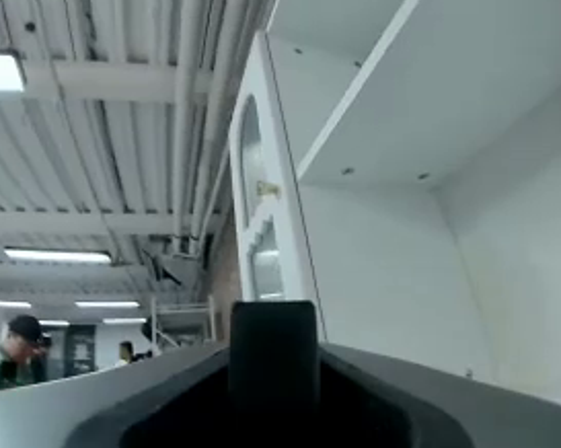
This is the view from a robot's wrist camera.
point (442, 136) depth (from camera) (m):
0.33
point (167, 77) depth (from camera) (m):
1.55
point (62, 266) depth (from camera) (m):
3.39
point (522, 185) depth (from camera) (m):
0.32
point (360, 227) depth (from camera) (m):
0.38
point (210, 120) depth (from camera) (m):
1.55
